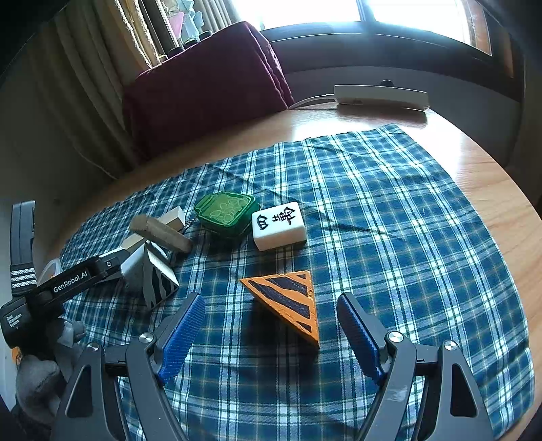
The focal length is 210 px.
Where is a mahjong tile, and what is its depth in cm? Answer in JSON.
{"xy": [279, 226], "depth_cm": 15.4}
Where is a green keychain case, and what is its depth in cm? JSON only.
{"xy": [227, 213], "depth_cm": 17.5}
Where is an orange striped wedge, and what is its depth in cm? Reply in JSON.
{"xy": [287, 302], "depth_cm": 10.6}
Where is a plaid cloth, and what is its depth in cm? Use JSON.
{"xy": [389, 220], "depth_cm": 15.1}
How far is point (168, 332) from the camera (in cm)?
7.5
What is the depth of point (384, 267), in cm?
13.0
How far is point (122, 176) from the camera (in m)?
0.45
